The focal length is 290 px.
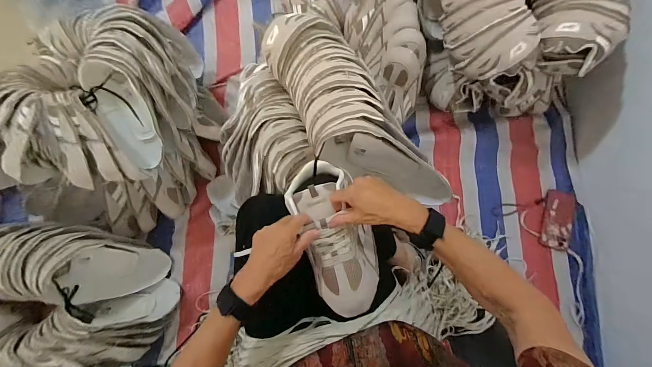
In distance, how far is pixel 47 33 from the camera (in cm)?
69.2

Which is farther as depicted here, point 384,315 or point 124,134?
point 124,134

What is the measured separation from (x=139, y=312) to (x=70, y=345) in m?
0.140

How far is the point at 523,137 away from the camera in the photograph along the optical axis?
2.730 ft

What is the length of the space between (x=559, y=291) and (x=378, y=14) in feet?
2.848

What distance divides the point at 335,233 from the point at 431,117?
1.889 ft

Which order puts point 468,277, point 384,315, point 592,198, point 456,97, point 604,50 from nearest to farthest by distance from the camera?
point 468,277 < point 384,315 < point 604,50 < point 456,97 < point 592,198

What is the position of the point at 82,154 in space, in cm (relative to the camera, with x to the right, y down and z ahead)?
(-49.5, -5.9, 58.8)

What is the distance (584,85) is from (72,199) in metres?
1.391

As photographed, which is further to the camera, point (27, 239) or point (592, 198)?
point (592, 198)

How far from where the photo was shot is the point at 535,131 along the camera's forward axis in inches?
32.70

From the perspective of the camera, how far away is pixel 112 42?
59.7 centimetres

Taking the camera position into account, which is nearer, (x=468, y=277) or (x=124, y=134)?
(x=468, y=277)

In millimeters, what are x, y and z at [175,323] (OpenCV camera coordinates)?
(-390, 363, 749)

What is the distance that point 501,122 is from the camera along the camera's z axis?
838 mm

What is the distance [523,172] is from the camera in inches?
32.45

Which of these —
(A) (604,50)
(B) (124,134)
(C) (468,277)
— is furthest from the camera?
(B) (124,134)

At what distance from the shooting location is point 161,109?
0.657 m

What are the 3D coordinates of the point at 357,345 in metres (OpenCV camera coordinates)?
(0.043, 0.223, 0.397)

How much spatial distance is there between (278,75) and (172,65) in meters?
0.292

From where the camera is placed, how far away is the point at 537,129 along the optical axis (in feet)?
2.718

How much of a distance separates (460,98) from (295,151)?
488 mm

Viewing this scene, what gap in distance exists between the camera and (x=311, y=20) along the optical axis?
22.14 inches
